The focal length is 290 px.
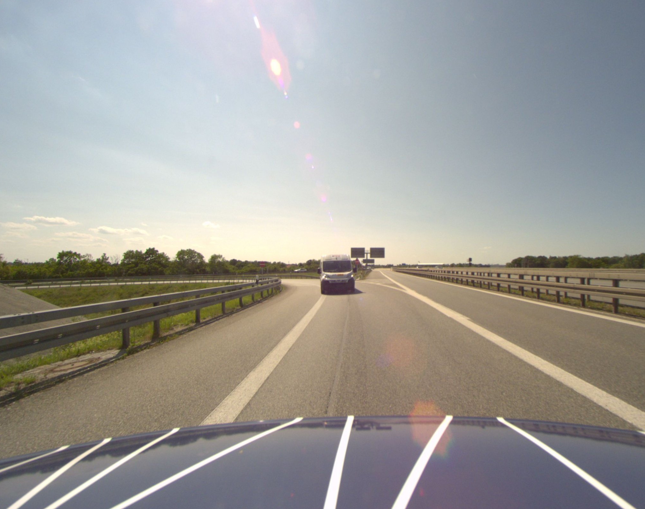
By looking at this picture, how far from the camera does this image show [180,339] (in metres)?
7.64

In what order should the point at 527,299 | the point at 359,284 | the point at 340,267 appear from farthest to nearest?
the point at 359,284, the point at 340,267, the point at 527,299

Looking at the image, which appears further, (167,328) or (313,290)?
(313,290)

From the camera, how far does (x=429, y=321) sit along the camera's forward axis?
8095 mm

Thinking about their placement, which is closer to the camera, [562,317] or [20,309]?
[562,317]

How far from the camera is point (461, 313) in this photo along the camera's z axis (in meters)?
9.15

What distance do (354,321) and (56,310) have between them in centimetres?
4729

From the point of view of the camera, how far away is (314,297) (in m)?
16.7

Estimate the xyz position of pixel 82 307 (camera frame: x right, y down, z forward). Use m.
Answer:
(-45.99, 10.35, 61.29)

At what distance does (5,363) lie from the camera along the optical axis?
415 centimetres

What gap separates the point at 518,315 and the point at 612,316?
302cm

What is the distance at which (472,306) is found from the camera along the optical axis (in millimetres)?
10697

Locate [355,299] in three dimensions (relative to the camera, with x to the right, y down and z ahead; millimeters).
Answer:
(1746, 2288, 14573)

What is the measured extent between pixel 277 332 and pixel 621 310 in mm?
11846

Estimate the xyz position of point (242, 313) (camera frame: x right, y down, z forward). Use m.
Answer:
(-3.09, 2.34, 11.76)

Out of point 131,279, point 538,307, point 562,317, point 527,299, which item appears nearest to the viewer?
point 562,317

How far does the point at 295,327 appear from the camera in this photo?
8212 millimetres

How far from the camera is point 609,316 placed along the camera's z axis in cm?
829

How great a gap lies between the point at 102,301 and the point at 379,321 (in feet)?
234

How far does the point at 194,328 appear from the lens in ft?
29.6

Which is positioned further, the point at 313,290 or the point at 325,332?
the point at 313,290

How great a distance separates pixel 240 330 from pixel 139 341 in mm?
2329

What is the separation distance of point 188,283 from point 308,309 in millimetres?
59903
